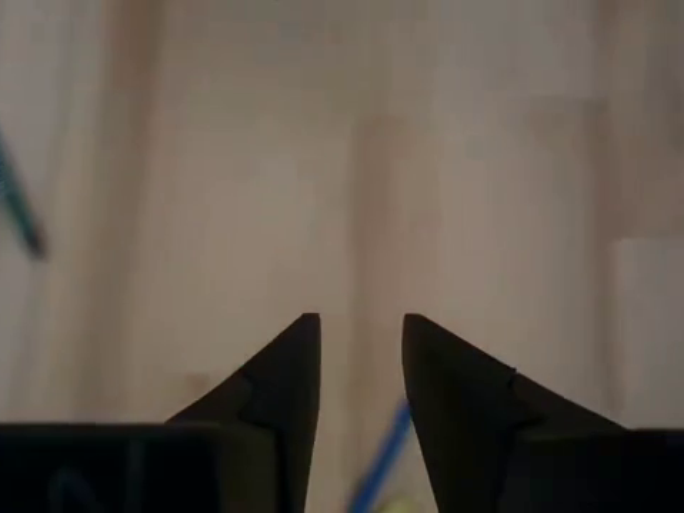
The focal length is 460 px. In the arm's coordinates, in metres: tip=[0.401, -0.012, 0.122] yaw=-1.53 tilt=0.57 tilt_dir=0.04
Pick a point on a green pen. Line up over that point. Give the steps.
Green pen: pixel (4, 186)
Where the gripper would land: (347, 353)
Gap right in the image ≈ -0.178 m
Gap up in the image ≈ 0.084 m
Image right, in the arm's axes = (cos(yaw), sin(yaw)) = (cos(-1.53), sin(-1.53)) = (0.041, -0.999)
Image up, in the arm's axes = (-sin(yaw), cos(yaw)) = (0.999, 0.041)
Move = gap right × image right + gap up × image up = -0.178 × (0.041, -0.999) + 0.084 × (0.999, 0.041) = (0.077, 0.181) m
Target = tip + move = (0.401, -0.012) + (0.077, 0.181) = (0.478, 0.169) m
Distance to move = √(0.077² + 0.181²) = 0.197 m
Lined up before the move (within 0.02 m)? 0.197 ≥ 0.02, so no
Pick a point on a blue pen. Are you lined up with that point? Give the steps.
Blue pen: pixel (381, 455)
Where the gripper would land: (347, 353)
Gap right in the image ≈ 0.016 m
Gap up in the image ≈ -0.049 m
Image right, in the arm's axes = (cos(yaw), sin(yaw)) = (cos(-1.53), sin(-1.53)) = (0.041, -0.999)
Image up, in the arm's axes = (-sin(yaw), cos(yaw)) = (0.999, 0.041)
Move = gap right × image right + gap up × image up = 0.016 × (0.041, -0.999) + (-0.049) × (0.999, 0.041) = (-0.048, -0.018) m
Target = tip + move = (0.401, -0.012) + (-0.048, -0.018) = (0.353, -0.030) m
Distance to move = √((-0.048)² + (-0.018)²) = 0.051 m
Lined up (within 0.02 m)? 0.051 ≥ 0.02, so no
